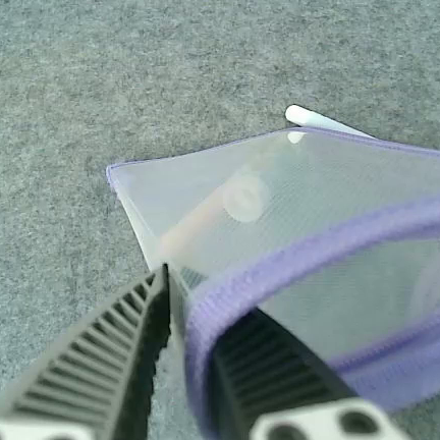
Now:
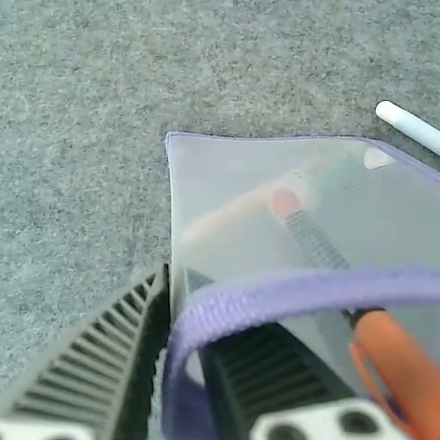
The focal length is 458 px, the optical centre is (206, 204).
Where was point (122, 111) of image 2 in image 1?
[46, 153]
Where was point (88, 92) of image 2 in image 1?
[9, 139]
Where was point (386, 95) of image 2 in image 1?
[294, 98]
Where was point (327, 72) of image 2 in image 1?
[237, 85]
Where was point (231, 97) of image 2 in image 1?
[150, 122]
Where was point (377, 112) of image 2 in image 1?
[287, 116]
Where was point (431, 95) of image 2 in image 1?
[335, 92]
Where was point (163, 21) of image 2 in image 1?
[74, 60]
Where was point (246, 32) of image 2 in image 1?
[155, 58]
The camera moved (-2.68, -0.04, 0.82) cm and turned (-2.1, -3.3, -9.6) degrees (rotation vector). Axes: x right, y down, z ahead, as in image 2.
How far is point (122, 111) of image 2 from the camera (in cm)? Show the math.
Match in image 1: (46, 153)
Lens distortion: small
With the camera's turn undone = (46, 153) rotated by (2.1, 3.3, 9.6) degrees = (86, 114)
Disparity in x = 86 - 122 = -36 px
Pixels from centre = 86 - 206 = -120 px
Depth = (focal length · move right - pixels from centre · move ahead) / disparity = (458 · (-2.68) - (-120) · 0.82) / (-36) = (-1227.44 - (-98.4)) / (-36) = -1129.04 / (-36) = 31.4 cm
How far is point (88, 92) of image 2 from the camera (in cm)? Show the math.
Match in image 1: (9, 139)
Lens distortion: small
With the camera's turn undone = (9, 139) rotated by (2.1, 3.3, 9.6) degrees = (53, 94)
Disparity in x = 53 - 88 = -35 px
Pixels from centre = 53 - 206 = -153 px
Depth = (focal length · move right - pixels from centre · move ahead) / disparity = (458 · (-2.68) - (-153) · 0.82) / (-35) = (-1227.44 - (-125.46)) / (-35) = -1101.98 / (-35) = 31.5 cm
